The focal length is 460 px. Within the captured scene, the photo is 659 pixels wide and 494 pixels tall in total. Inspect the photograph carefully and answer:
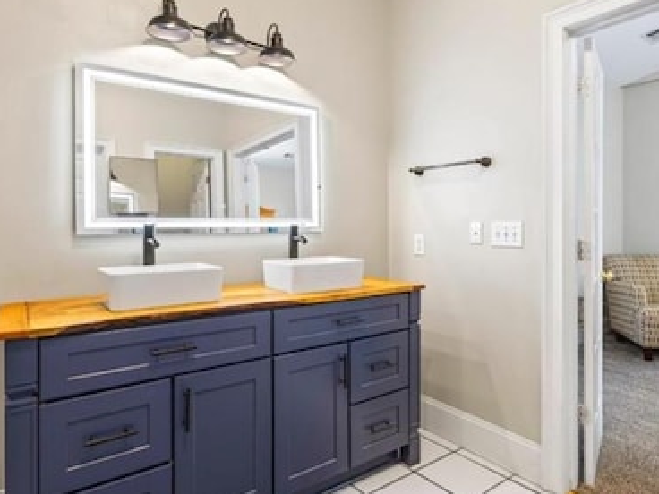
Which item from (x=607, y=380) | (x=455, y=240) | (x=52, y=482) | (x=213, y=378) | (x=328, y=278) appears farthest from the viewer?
(x=607, y=380)

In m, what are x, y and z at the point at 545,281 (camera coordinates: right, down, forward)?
(0.95, 0.14, 2.05)

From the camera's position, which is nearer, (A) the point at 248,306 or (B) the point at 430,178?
(A) the point at 248,306

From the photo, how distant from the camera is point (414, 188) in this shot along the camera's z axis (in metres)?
2.65

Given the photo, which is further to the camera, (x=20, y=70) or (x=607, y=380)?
(x=607, y=380)

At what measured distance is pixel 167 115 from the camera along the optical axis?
2033 mm

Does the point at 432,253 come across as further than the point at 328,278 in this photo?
Yes

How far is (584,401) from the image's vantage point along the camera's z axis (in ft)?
7.00

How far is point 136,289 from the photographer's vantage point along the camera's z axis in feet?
5.11

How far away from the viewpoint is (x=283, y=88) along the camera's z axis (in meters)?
2.34

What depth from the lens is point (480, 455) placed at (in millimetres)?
2398

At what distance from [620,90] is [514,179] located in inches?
155

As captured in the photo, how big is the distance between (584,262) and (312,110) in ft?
5.00

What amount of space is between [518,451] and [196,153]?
2.05 metres

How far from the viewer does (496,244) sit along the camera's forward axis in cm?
225

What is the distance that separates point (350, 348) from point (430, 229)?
912mm

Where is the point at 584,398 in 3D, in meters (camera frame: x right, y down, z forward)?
(1.15, 0.67, 2.14)

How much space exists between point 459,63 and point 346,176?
2.79ft

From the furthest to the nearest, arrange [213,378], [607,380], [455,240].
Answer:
[607,380] → [455,240] → [213,378]

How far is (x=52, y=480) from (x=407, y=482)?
145 cm

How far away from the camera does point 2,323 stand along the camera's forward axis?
141 centimetres

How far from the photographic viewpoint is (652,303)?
437 centimetres

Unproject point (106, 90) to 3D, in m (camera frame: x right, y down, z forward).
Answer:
(-0.92, -0.65, 1.85)
